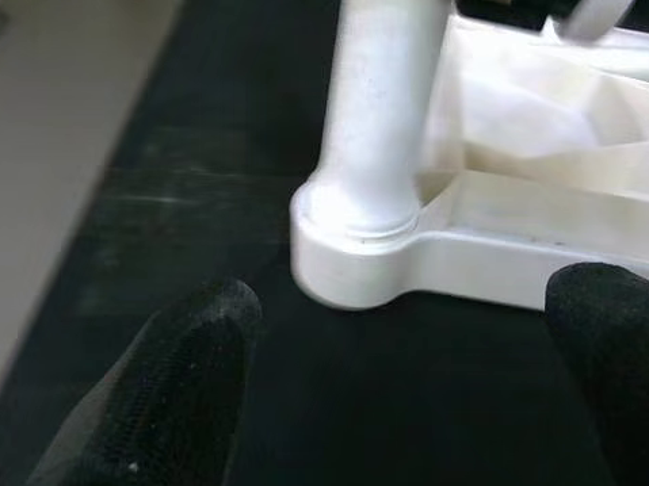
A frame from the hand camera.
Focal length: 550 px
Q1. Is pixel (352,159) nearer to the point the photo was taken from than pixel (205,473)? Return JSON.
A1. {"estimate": false}

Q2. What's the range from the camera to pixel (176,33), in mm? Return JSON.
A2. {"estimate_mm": 480}

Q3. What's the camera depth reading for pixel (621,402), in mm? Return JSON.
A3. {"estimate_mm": 75}

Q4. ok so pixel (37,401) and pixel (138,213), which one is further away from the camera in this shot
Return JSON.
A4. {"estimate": "pixel (138,213)"}

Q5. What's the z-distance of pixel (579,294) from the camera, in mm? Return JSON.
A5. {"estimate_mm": 89}

